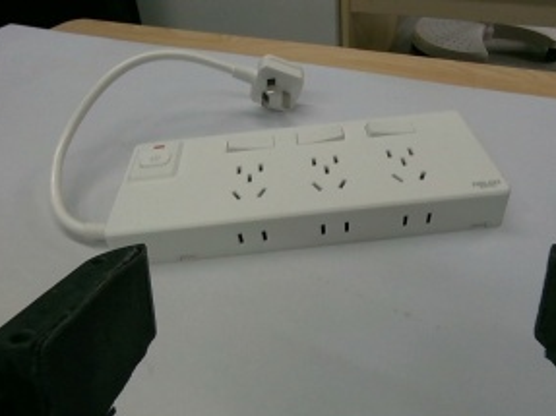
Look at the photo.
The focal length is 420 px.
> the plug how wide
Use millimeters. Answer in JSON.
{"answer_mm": 34}
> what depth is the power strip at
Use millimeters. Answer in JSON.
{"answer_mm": 230}
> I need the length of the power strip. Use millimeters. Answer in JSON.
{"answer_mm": 209}
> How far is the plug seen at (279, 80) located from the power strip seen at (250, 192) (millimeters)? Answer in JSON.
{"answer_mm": 130}
